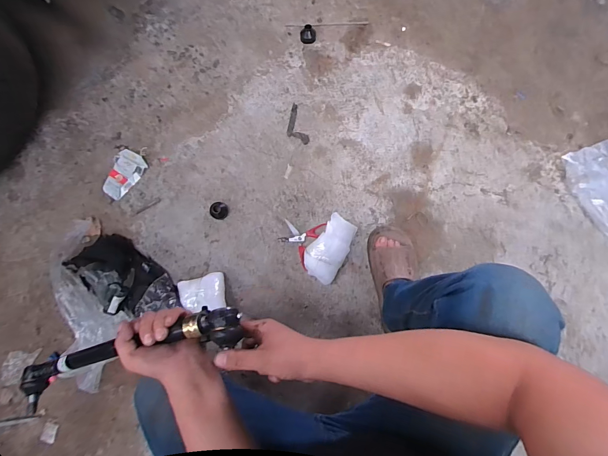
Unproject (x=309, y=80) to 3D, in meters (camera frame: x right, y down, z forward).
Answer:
(0.016, -0.400, 0.929)

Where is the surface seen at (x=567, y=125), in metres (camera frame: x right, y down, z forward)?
(0.701, -0.273, 0.914)

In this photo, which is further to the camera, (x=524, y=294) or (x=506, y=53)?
(x=506, y=53)

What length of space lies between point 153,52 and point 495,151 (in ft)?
3.126

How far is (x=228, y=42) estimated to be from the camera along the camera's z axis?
95.5 cm

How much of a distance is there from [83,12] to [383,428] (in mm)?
1230

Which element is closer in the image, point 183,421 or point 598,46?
point 183,421

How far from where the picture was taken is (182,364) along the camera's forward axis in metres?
0.445

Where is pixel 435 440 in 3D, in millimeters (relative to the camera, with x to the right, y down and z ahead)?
(165, 266, 429)

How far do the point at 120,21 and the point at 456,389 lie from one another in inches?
46.08

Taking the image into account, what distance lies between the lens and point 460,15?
96.1cm

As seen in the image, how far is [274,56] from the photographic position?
947 mm

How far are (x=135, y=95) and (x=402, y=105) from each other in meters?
0.711

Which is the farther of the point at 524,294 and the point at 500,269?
the point at 500,269

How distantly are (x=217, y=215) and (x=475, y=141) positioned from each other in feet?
2.280

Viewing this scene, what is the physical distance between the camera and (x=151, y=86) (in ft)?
3.033

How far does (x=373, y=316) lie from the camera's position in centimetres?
84.2

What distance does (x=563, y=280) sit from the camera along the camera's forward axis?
33.45 inches

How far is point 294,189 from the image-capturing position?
88.4 cm

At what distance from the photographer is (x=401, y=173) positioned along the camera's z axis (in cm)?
89.1

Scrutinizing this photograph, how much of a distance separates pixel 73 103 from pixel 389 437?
3.362 feet

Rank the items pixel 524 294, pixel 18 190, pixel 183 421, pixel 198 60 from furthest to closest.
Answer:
pixel 198 60, pixel 18 190, pixel 183 421, pixel 524 294

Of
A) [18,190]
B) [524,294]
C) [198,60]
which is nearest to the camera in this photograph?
[524,294]
